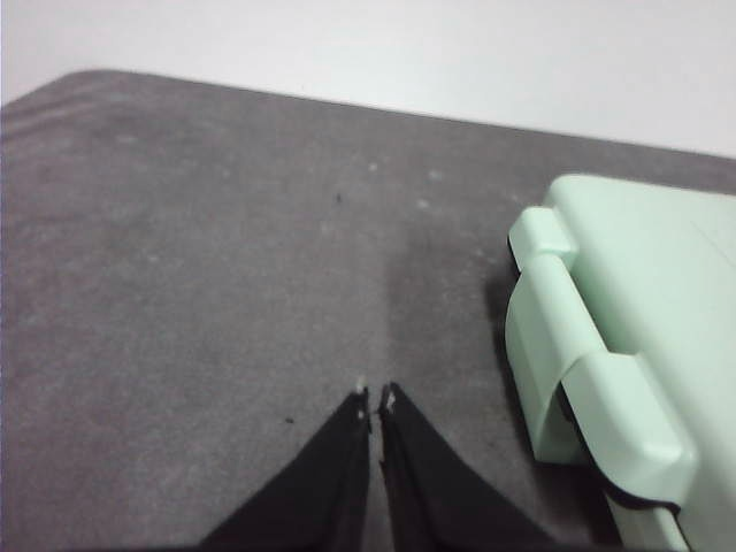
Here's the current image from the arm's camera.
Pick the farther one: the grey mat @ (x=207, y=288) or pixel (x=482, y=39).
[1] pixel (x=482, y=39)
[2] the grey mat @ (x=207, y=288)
1
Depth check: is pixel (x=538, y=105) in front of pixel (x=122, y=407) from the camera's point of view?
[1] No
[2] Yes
1
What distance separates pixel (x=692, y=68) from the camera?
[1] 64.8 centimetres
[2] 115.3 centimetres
1
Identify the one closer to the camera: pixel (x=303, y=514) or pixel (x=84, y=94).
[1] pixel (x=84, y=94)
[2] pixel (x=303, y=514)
2
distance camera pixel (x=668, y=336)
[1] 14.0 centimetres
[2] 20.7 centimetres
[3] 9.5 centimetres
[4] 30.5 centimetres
2
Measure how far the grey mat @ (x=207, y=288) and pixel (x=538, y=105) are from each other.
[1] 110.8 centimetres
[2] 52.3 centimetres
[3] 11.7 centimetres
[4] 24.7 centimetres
2
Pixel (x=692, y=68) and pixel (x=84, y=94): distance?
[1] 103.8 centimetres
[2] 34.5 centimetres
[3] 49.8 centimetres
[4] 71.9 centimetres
4
